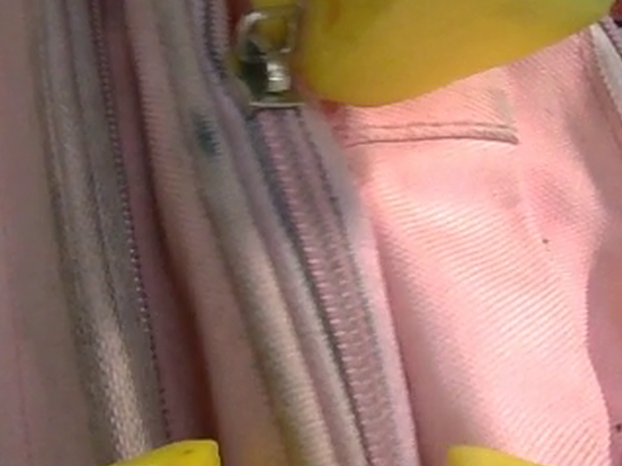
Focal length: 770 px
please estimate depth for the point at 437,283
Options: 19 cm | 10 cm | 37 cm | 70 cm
10 cm

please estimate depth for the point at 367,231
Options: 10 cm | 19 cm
10 cm

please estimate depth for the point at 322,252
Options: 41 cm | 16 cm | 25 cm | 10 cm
10 cm

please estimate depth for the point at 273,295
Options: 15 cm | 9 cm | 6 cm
9 cm

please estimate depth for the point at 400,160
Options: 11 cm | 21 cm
11 cm

